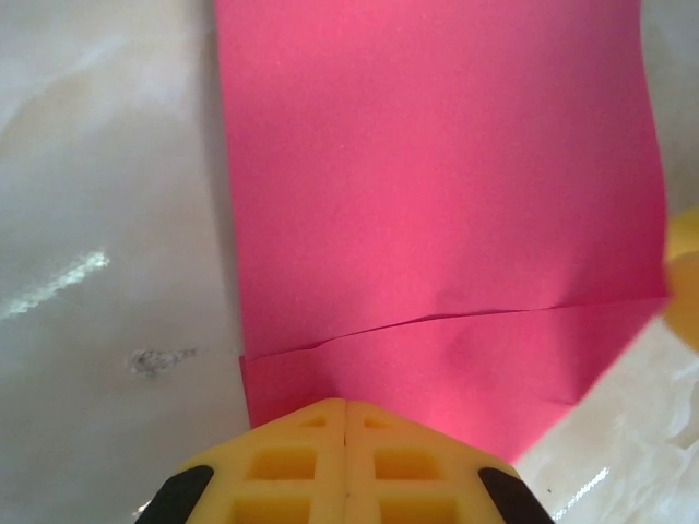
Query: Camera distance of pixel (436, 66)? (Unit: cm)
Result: It's roughly 9.2 centimetres from the lens.
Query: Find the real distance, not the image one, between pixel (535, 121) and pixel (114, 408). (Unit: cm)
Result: ~11.2 centimetres
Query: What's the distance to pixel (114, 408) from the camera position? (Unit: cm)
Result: The depth is 8.2 centimetres.
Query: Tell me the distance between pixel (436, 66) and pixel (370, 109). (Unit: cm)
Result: Somewhere around 1.8 centimetres.
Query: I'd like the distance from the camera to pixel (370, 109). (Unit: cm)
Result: Roughly 8.9 centimetres.
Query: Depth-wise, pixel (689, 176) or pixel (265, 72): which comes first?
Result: Pretty sure it's pixel (265, 72).
